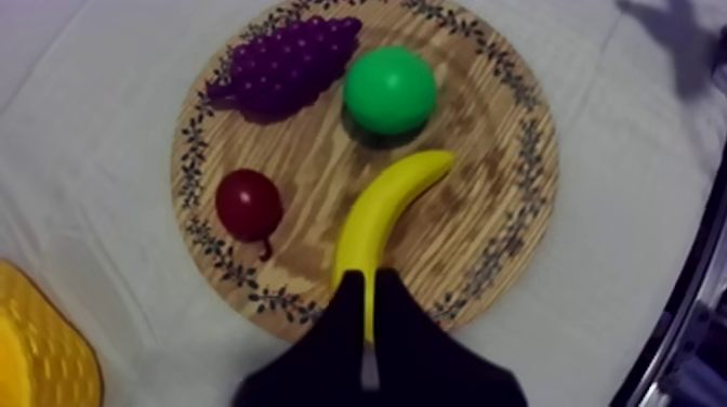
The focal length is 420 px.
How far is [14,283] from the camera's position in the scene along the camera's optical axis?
295mm

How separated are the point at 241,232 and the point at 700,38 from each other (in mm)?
531

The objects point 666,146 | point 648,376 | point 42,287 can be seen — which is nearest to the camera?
point 648,376

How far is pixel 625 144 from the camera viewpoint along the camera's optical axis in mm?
325

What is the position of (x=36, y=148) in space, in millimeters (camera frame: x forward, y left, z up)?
(396, 403, 71)

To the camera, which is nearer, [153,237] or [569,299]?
[569,299]

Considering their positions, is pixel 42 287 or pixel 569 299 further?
pixel 42 287

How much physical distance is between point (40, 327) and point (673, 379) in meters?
0.534

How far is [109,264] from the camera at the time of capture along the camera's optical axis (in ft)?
1.157

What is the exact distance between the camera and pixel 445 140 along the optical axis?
13.56 inches

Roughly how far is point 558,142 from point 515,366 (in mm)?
192

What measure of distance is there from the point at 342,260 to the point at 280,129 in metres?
0.141

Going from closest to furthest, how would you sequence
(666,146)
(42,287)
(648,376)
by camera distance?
(648,376) < (666,146) < (42,287)

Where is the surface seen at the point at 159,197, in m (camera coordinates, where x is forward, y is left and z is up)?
(0.362, 0.192, 0.009)

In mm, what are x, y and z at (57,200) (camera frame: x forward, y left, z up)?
(376, 341, 7)

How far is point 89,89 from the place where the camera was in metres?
0.404

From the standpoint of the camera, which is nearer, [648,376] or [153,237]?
[648,376]

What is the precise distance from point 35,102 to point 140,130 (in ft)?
0.697

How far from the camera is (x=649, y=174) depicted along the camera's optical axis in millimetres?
315

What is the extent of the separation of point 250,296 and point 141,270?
121 millimetres

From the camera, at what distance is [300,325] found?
0.313 m

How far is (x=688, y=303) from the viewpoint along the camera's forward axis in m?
0.280

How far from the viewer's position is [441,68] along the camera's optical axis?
359mm
